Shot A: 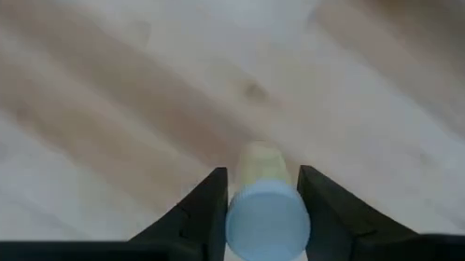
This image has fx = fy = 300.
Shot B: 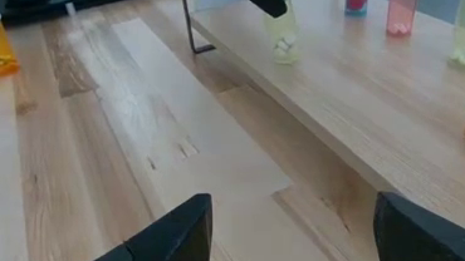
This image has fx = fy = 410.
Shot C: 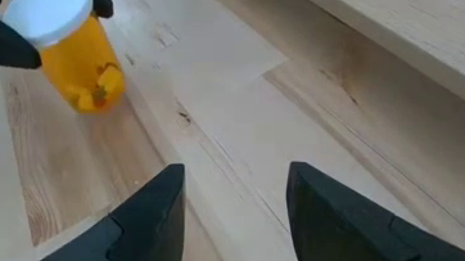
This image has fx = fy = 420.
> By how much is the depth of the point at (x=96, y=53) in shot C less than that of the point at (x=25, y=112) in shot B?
20 cm
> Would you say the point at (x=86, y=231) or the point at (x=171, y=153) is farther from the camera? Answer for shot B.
The point at (x=171, y=153)
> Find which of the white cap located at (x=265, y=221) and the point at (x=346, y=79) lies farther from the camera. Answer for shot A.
The point at (x=346, y=79)
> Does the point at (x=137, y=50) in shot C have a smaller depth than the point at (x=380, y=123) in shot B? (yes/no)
No
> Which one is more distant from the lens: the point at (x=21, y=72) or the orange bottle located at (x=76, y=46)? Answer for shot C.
The point at (x=21, y=72)
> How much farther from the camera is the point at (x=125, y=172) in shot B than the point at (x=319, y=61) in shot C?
6 cm
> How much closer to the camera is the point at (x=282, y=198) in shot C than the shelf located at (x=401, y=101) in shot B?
7 cm
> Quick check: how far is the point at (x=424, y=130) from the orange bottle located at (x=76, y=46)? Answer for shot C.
17 cm
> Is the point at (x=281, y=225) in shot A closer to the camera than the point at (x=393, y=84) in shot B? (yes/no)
Yes
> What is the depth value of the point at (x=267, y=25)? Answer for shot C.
28 cm
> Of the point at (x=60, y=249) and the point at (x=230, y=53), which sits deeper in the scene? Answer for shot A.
The point at (x=230, y=53)
